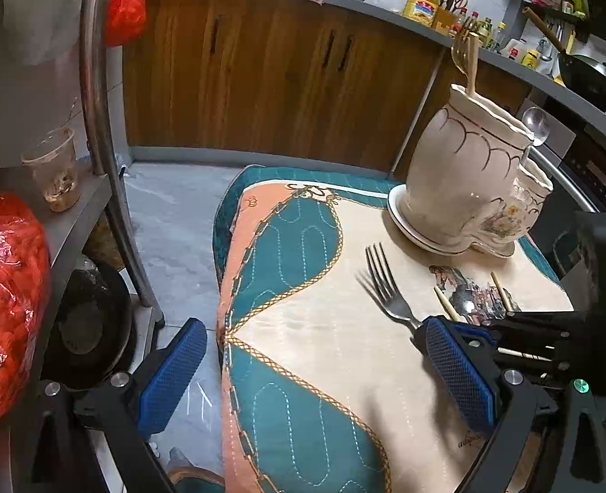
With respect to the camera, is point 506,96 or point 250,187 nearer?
point 250,187

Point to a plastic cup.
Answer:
[55,171]

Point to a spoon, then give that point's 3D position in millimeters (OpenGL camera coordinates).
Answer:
(535, 126), at (270, 142, -214)

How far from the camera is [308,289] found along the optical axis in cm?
19.7

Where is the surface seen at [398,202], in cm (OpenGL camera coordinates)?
(9.5, 4.4, -26.2)

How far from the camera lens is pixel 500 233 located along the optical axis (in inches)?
9.28

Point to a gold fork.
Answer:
(463, 51)

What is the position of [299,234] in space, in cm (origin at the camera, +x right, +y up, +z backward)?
(-0.3, 1.0, -23.0)

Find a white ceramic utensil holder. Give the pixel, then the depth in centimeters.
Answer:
(466, 174), 18.0 centimeters

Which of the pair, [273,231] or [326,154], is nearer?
[273,231]

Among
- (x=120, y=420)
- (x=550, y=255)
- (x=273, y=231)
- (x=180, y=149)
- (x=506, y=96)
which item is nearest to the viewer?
(x=120, y=420)

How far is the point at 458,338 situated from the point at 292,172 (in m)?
0.25

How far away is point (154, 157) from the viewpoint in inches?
41.20

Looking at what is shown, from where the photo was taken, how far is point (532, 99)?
0.46 m

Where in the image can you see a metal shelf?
[70, 229]

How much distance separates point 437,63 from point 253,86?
28.22 inches

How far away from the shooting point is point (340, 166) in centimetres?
118.9

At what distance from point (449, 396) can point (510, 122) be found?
0.24m

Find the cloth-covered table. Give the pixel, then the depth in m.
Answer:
(318, 355), 0.164 m

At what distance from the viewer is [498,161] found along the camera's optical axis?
0.536 feet

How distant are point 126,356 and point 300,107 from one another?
3.198ft

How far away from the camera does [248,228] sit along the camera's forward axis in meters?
0.23

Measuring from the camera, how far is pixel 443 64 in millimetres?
785
